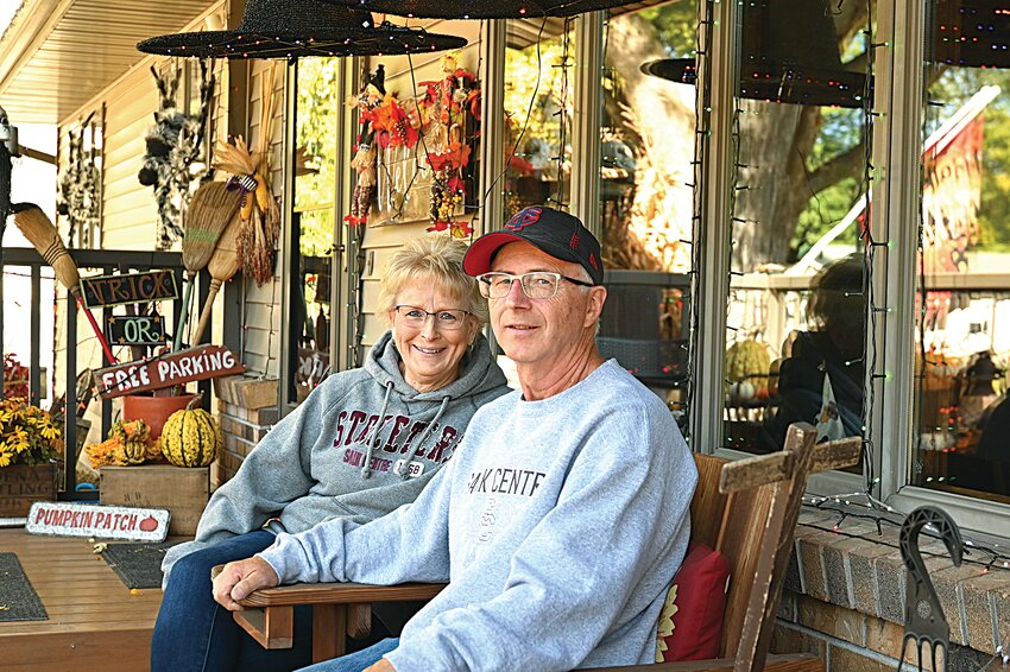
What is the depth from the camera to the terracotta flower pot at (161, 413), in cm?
541.4
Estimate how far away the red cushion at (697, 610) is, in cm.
209.8
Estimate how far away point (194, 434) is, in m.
5.164
